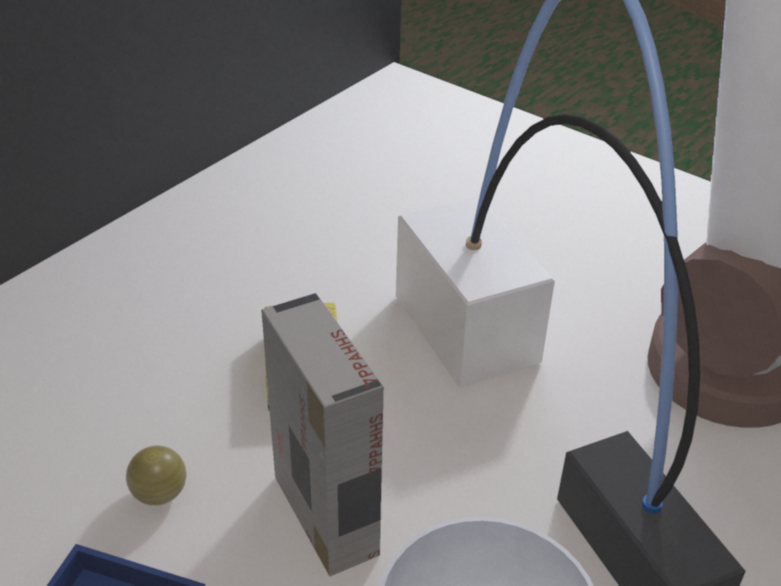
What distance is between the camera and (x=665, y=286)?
1.942ft

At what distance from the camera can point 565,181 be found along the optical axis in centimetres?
106.8

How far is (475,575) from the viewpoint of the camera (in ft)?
2.189

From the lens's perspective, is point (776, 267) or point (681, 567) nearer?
point (681, 567)

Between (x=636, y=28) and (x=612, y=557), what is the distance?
347mm

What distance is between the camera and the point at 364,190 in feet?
3.434

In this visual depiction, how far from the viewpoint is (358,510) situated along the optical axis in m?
0.650

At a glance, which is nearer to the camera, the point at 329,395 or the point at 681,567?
the point at 329,395

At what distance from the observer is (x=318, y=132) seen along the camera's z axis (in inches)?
44.73

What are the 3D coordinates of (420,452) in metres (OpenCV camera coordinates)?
(0.023, 0.123, 0.768)

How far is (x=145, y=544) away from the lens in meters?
0.698

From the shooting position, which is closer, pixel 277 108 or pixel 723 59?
pixel 723 59

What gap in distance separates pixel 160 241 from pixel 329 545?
42.3cm

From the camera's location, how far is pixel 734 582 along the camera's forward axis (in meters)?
0.630

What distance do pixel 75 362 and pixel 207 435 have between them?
0.146 m

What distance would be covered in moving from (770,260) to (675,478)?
19.5cm

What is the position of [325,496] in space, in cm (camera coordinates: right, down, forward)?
(-4.1, 12.8, 62.7)
